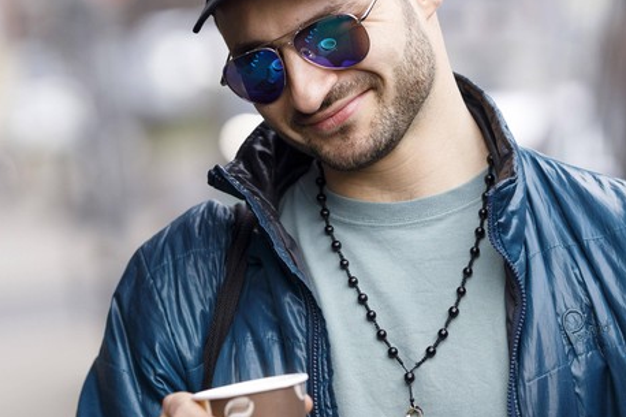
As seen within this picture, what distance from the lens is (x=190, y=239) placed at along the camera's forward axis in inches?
94.9

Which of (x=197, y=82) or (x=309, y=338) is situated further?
(x=197, y=82)

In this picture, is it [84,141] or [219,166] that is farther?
[84,141]

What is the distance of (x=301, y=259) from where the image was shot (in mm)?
2358

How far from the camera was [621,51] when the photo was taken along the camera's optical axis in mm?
6307

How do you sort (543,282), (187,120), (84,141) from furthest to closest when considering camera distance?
(187,120) > (84,141) > (543,282)

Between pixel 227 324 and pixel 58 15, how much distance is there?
1314cm

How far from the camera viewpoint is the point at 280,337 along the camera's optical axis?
7.60 feet

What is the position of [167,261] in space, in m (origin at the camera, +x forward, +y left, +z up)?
(2.39, 0.20, -0.07)

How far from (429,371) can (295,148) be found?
1.37 feet

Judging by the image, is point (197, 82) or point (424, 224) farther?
point (197, 82)

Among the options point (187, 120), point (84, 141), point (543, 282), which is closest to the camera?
point (543, 282)

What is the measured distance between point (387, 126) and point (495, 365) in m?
0.35

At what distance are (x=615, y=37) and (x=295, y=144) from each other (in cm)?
454

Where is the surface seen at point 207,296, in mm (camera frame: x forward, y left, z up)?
(2358, 142, -118)

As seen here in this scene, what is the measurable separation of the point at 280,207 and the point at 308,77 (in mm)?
256

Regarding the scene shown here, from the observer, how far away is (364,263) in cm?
237

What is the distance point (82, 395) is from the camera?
2.36 m

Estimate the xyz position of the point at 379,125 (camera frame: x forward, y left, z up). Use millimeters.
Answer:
(2335, -89, 111)

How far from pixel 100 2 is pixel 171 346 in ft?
41.8

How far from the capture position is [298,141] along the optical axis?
235cm

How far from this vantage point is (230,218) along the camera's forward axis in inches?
96.0

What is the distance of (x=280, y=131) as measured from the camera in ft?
7.77
